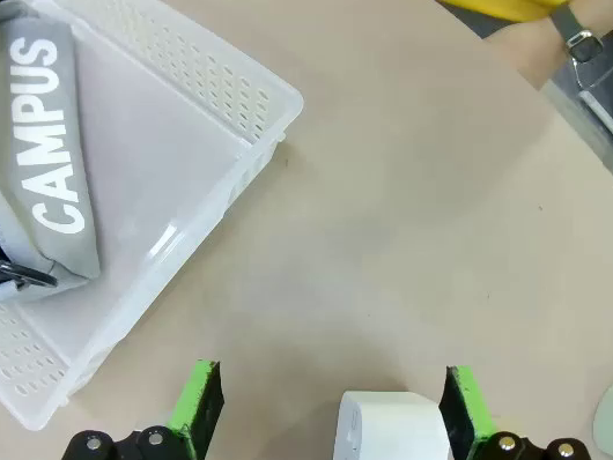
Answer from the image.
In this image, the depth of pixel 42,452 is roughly 22cm.
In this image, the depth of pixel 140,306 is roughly 22cm.
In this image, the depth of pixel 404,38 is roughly 31cm.
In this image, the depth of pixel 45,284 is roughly 20cm.
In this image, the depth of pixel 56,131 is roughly 24cm.
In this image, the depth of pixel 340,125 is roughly 28cm.
